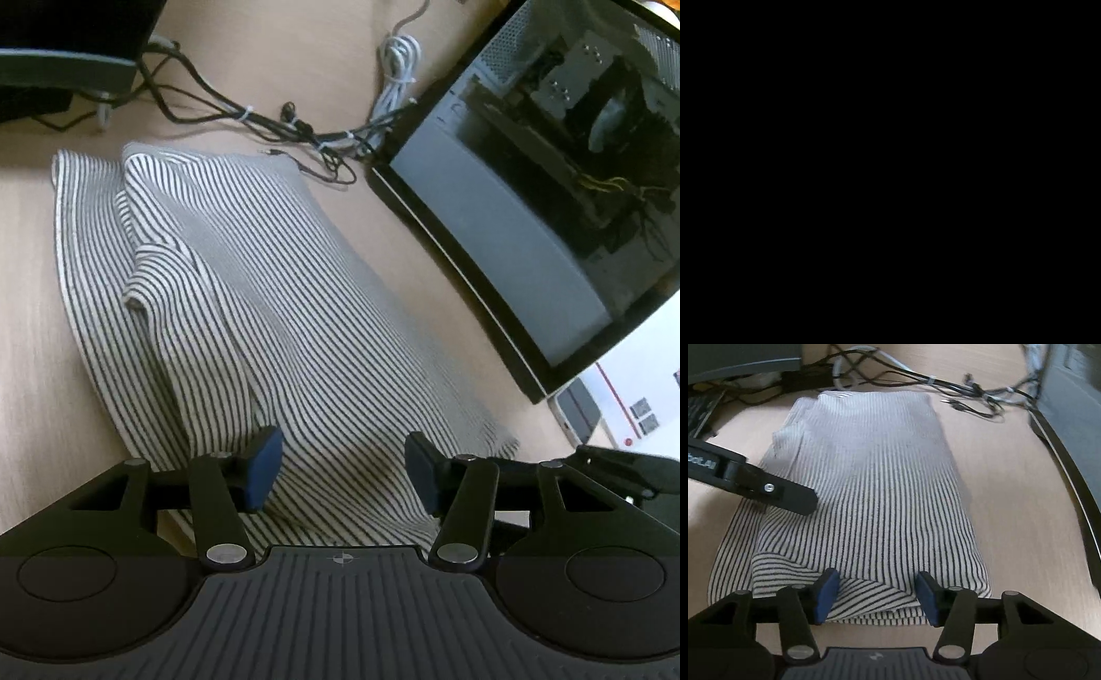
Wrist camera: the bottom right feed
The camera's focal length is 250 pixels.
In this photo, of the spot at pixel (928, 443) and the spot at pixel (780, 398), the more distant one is the spot at pixel (780, 398).
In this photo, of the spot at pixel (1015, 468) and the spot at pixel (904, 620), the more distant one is the spot at pixel (1015, 468).
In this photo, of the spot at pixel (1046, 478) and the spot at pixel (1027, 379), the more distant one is the spot at pixel (1027, 379).
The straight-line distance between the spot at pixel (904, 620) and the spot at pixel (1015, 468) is 250 millimeters.
